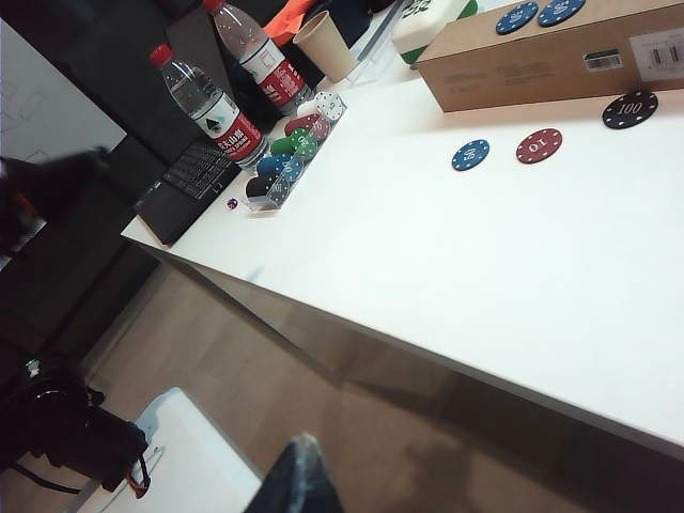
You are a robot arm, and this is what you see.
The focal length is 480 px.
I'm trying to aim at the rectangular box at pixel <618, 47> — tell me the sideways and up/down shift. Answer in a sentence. Shift it 20.3 cm right and 2.4 cm up.
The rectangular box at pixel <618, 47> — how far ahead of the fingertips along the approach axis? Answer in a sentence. The rectangular box at pixel <618, 47> is 33.1 cm ahead.
